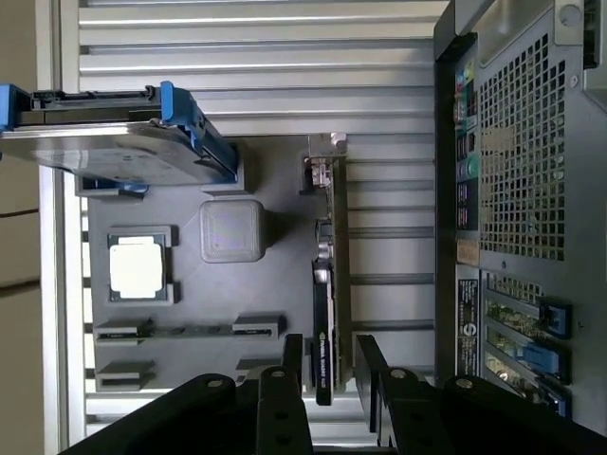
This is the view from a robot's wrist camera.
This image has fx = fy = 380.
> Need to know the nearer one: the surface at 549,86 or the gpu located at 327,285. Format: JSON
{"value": "surface at 549,86"}
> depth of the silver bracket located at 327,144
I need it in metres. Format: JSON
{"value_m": 0.190}
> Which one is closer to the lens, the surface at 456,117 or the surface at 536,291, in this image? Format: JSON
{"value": "surface at 536,291"}
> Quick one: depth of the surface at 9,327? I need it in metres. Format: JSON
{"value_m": 1.122}
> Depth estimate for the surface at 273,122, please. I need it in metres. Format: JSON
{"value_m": 0.313}
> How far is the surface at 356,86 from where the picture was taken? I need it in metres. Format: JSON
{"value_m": 0.311}
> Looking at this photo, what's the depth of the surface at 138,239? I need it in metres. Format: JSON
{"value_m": 0.296}
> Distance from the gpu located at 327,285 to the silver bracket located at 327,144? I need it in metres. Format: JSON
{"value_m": 0.090}
